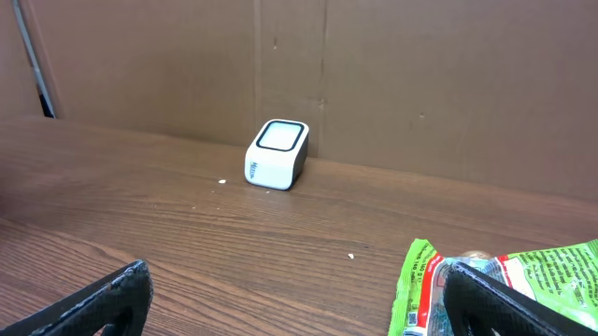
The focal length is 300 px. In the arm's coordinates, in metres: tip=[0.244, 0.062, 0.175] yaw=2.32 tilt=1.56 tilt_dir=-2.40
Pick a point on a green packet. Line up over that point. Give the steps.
Green packet: pixel (551, 274)
Spot straight below the gripper: below the picture
Gap right in the picture ~ 0.204 m
Gap up in the picture ~ 0.106 m
Picture right, in the arm's axes = (cos(yaw), sin(yaw)) = (cos(2.32), sin(2.32)) = (-0.681, 0.732)
Picture up, in the arm's axes = (-sin(yaw), cos(yaw)) = (-0.732, -0.681)
Move = gap right * picture right + gap up * picture up = 0.204 * (-0.681, 0.732) + 0.106 * (-0.732, -0.681) = (-0.217, 0.077) m
Target = tip + move = (0.244, 0.062) + (-0.217, 0.077) = (0.027, 0.139) m
Length of the move = sqrt((-0.217)**2 + 0.077**2) = 0.230 m
Already lined up (within 0.02 m)? 0.230 >= 0.02, so no
